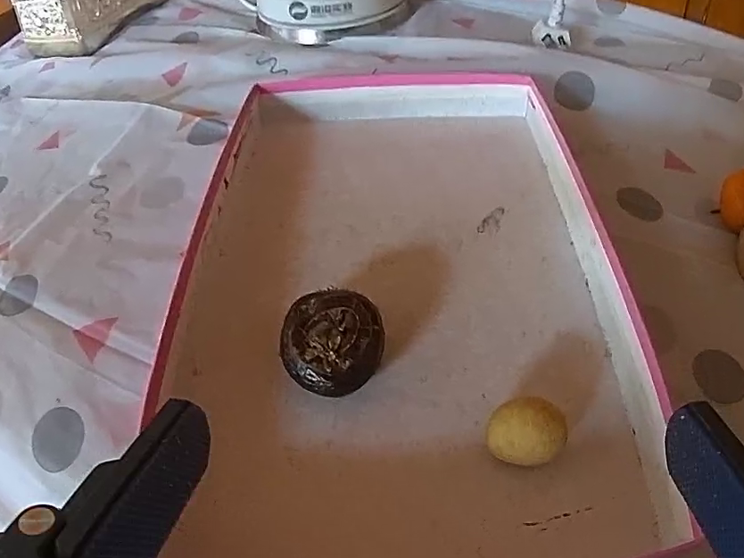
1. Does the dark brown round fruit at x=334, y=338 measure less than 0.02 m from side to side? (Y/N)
N
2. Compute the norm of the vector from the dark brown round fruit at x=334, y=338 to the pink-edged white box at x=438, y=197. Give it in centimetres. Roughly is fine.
Estimated: 12 cm.
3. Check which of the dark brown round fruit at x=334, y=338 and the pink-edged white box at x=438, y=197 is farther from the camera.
The pink-edged white box.
